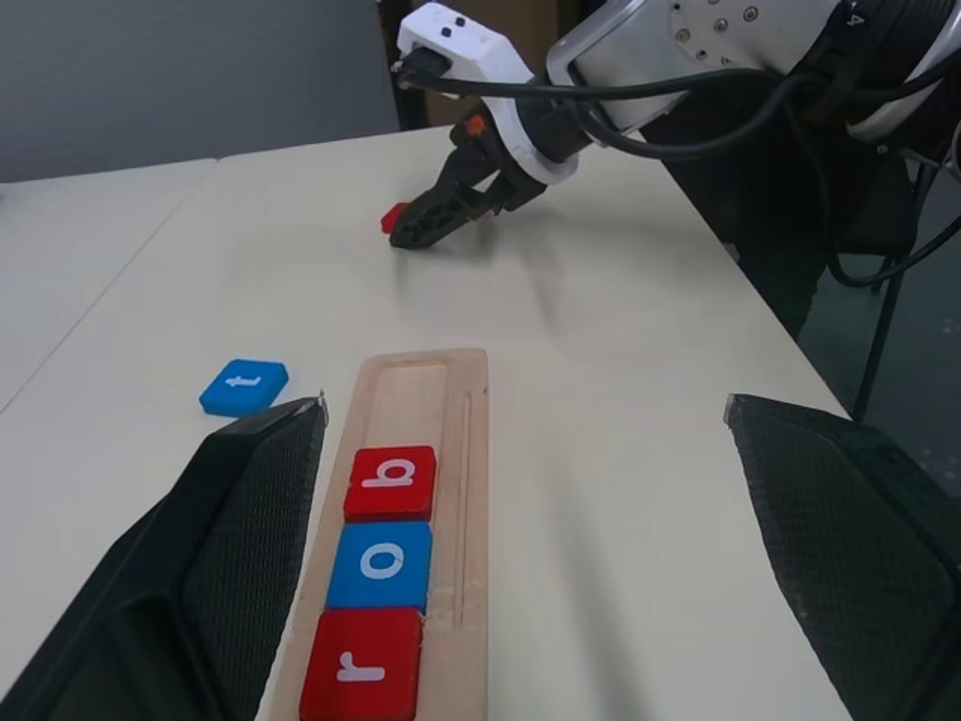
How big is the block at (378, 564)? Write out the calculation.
Actual size ≈ 3.3 cm
Edges: (335, 562), (428, 567)
Size in pixels = √((428 − 335)² + (567 − 562)²) = 93 px
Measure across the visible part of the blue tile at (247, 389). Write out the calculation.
Actual size ≈ 3.7 cm
Edges: (208, 386), (280, 392)
Size in pixels = √((280 − 208)² + (392 − 386)²) = 72 px
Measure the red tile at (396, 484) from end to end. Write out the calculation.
Actual size ≈ 3.4 cm
Edges: (350, 484), (434, 484)
Size in pixels = 434 − 350 = 84 px
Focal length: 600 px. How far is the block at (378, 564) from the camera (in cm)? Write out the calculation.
Distance from the camera = focal length × actual size / size in pixels = 600 × 3.3 / 93 = 21.3 cm
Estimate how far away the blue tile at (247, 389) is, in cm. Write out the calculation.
Distance from the camera = focal length × actual size / size in pixels = 600 × 3.7 / 72 = 30.8 cm
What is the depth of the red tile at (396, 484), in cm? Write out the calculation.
Distance from the camera = focal length × actual size / size in pixels = 600 × 3.4 / 84 = 24.3 cm
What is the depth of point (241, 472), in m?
0.071
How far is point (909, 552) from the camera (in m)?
0.062
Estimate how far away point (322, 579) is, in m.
0.209
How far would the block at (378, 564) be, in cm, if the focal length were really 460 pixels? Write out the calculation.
Distance from the camera = focal length × actual size / size in pixels = 460 × 3.3 / 93 = 16.3 cm
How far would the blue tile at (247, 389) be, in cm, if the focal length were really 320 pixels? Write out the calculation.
Distance from the camera = focal length × actual size / size in pixels = 320 × 3.7 / 72 = 16.4 cm
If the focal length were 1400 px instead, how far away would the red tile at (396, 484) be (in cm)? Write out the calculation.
Distance from the camera = focal length × actual size / size in pixels = 1400 × 3.4 / 84 = 56.7 cm
